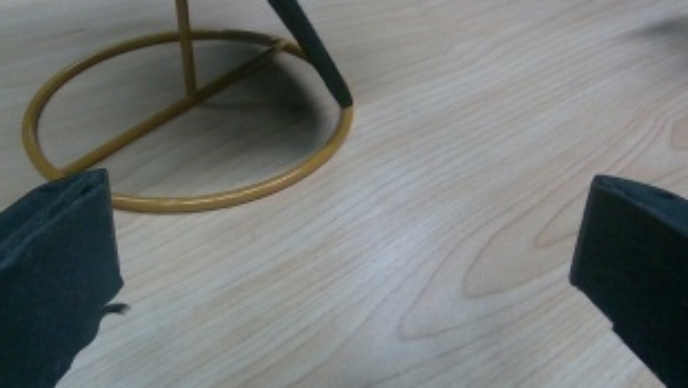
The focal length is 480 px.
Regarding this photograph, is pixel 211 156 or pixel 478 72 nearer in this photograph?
pixel 211 156

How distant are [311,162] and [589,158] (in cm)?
12.7

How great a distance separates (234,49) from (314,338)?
198mm

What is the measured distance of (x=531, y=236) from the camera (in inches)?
7.46

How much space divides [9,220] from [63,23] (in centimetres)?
30.1

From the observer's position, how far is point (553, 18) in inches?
13.88

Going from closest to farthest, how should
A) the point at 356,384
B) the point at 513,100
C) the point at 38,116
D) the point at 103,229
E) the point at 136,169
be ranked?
1. the point at 103,229
2. the point at 356,384
3. the point at 136,169
4. the point at 38,116
5. the point at 513,100

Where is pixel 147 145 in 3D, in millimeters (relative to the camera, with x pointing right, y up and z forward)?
(-90, 22, 212)

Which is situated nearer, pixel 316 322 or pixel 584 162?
pixel 316 322

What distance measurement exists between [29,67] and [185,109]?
0.107 metres

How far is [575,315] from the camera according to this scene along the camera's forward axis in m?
0.164

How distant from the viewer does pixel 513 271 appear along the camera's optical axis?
0.176 metres

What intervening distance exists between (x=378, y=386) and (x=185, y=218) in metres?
0.093

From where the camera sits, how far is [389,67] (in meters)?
0.283

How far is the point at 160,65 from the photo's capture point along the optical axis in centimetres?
26.6

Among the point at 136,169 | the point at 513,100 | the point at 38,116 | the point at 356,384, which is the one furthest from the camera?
the point at 513,100

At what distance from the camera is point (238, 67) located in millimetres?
260

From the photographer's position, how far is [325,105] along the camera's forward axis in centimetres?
24.6

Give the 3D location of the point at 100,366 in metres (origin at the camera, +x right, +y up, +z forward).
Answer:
(-0.071, -0.050, 0.136)

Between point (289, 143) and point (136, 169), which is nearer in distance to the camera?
point (136, 169)

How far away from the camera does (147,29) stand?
0.988ft

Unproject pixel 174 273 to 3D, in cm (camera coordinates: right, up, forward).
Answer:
(-5.8, -2.7, 16.2)

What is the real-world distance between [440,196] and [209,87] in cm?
13.0
